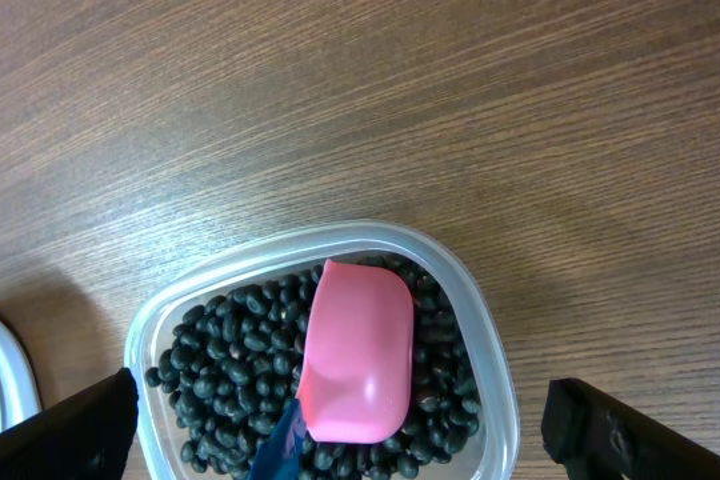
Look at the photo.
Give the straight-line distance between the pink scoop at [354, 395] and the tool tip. That's about 2.6 inches.
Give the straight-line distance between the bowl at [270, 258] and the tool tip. That's about 3.4 inches.
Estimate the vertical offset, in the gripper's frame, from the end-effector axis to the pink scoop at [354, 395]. You'd move 1.8 inches down.
